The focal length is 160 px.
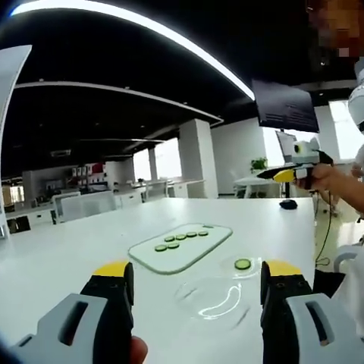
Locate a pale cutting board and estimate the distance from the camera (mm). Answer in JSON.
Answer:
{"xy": [180, 247], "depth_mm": 397}

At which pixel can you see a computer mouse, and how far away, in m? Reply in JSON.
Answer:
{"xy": [288, 203], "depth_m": 0.577}

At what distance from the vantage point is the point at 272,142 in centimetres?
420.5

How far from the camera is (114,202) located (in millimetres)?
1173

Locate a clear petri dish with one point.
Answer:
(243,265)

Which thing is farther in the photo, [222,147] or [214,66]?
[222,147]

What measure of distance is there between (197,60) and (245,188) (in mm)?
2362

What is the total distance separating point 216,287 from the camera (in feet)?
0.736

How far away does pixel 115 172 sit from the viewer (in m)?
5.692

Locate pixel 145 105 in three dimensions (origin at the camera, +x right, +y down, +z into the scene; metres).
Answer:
(-0.910, -1.855, 3.545)

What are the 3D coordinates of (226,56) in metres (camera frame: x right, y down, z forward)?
(0.690, -2.124, 2.027)

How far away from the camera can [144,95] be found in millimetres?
2847

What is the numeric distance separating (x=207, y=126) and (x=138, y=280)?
5.125 metres

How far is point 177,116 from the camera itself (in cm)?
448.1

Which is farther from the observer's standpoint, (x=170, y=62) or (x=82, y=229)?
(x=170, y=62)

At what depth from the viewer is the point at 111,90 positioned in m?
2.624

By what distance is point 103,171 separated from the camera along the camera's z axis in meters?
5.518

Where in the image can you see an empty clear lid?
[212, 298]

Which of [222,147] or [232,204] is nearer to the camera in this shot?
[232,204]

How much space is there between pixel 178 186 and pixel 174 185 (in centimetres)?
9.5

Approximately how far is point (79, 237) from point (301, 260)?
2.412 ft

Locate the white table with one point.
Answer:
(47, 265)
